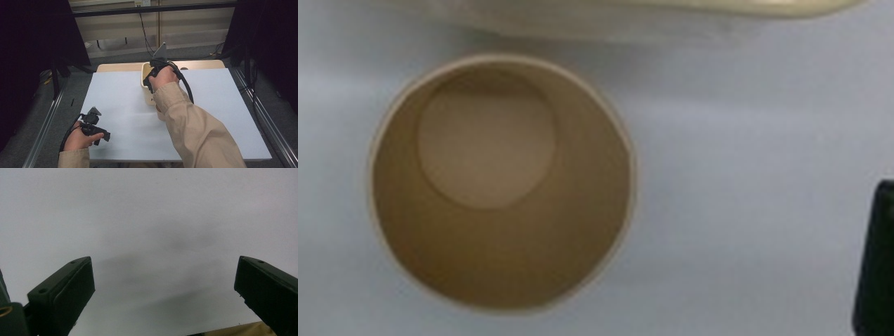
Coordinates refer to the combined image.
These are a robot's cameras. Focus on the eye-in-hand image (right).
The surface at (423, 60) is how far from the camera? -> The camera is 25.7 centimeters from the surface at (423, 60).
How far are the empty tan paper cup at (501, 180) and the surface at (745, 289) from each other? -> It comes to 11.2 centimeters.
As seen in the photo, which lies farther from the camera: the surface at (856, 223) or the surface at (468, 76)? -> The surface at (856, 223) is further away.
